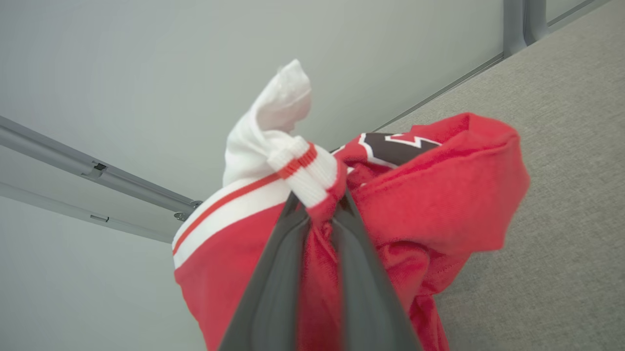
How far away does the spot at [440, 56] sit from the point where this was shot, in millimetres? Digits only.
457

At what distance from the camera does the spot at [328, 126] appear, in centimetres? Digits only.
53.1

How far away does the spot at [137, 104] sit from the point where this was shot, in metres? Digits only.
0.412

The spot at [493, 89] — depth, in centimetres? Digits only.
25.8

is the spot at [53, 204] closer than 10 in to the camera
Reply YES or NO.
NO.

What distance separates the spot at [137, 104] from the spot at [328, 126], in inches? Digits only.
14.3

